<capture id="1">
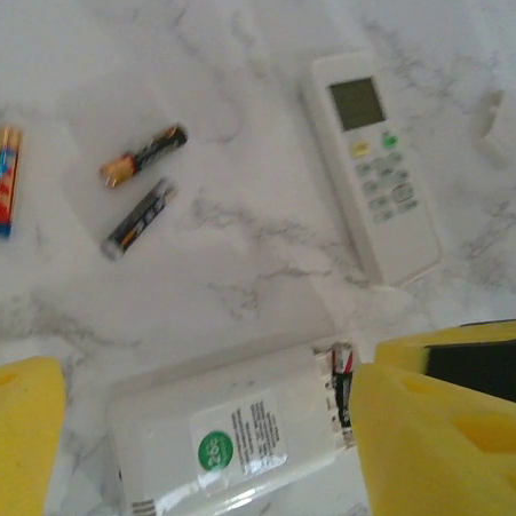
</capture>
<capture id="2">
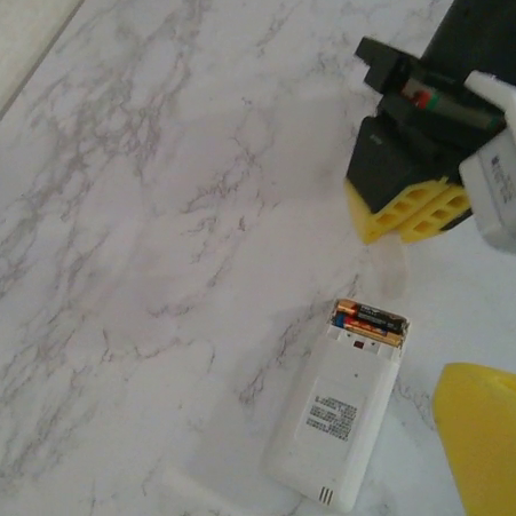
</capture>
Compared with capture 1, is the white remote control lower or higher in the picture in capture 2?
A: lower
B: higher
A: lower
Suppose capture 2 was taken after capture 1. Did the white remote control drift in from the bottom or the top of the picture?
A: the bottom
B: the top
B: the top
